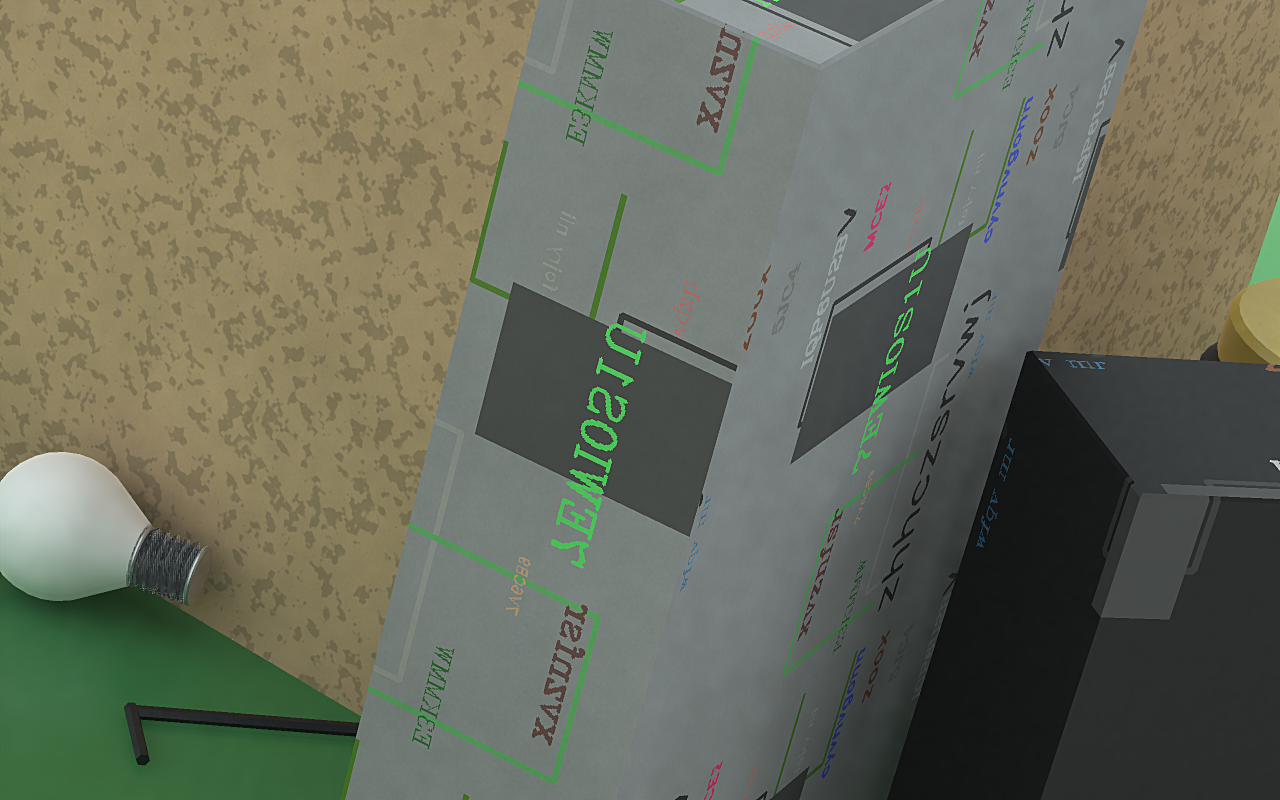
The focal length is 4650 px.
Q1. How distant is the spot at (542, 432) from the hex key near (224, 720)?
a) 129 millimetres b) 262 millimetres
A1. b

Q2. what is distance between the bulb near (88, 535) and the spot at (1139, 201)
a) 127 millimetres b) 211 millimetres c) 350 millimetres
A2. c

Q3. Is the hex key near (224, 720) out past 2000 millimetres from the camera?
a) No b) Yes
A3. a

Q4. Let me know whether the spot at (273, 327) is farther from the camera than 700 millimetres.
a) No b) Yes
A4. b

Q5. Not the pixel distance, the real one: how far is the spot at (925, 361) from the spot at (1204, 35)?
a) 567 millimetres b) 356 millimetres
A5. b

Q6. need distance the spot at (273, 327) to the spot at (557, 690)
a) 400 millimetres b) 153 millimetres c) 247 millimetres
A6. c

Q7. In this picture, how far from the camera is the bulb near (88, 535)?
a) 637 millimetres b) 341 millimetres c) 1189 millimetres d) 183 millimetres
A7. c

Q8. From this vantage point, how far off is the spot at (557, 690)?
a) 956 millimetres b) 660 millimetres
A8. a

